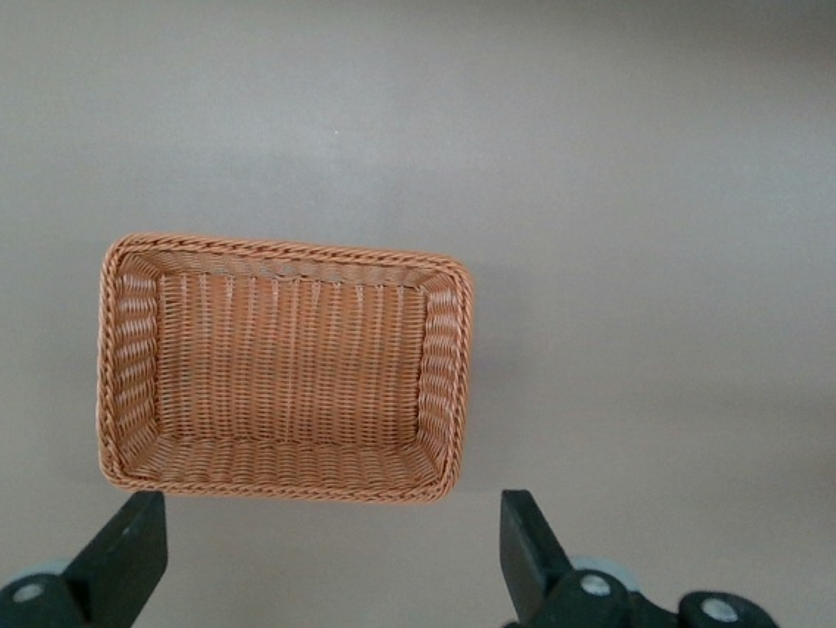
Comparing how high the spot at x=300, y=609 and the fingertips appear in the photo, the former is lower.
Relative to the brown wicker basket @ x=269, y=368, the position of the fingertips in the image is lower.
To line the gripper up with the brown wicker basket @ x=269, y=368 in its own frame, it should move 10 centimetres to the left and 6 centimetres down.
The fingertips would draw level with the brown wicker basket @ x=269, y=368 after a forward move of 43 centimetres.
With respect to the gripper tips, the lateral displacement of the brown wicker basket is 10 centimetres to the left.
